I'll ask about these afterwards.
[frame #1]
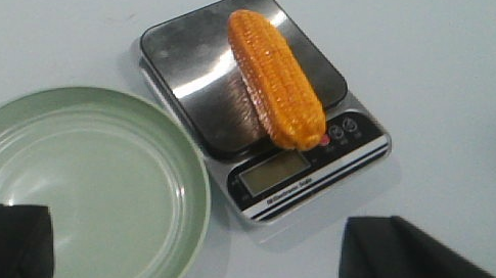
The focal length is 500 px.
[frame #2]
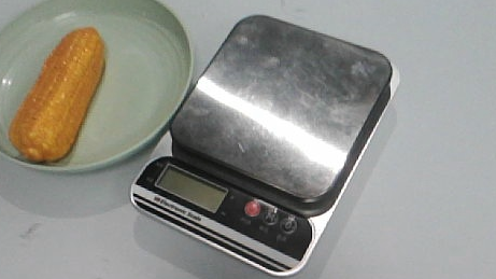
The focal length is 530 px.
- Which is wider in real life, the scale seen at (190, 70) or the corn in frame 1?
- The scale
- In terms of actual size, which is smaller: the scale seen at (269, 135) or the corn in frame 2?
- The corn
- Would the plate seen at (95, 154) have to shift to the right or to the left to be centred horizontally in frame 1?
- Right
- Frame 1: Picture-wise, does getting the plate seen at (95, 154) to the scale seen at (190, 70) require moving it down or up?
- Up
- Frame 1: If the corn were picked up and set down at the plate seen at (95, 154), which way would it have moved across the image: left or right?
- Left
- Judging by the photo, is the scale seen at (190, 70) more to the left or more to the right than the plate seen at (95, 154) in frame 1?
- Right
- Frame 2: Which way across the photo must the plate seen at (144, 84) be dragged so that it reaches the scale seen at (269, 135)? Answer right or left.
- Right
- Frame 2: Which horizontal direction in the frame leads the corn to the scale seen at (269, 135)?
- Right
